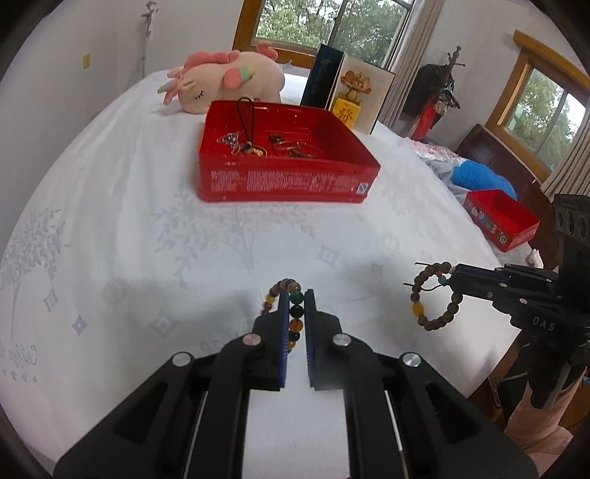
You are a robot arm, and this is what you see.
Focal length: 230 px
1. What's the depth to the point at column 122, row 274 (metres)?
0.183 metres
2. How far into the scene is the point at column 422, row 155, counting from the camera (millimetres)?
1623 millimetres
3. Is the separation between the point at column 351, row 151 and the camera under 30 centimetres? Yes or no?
no
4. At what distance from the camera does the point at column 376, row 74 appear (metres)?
0.446 metres
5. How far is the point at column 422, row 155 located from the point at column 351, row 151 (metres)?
1.707 metres
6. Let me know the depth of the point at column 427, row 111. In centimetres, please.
183.4 centimetres
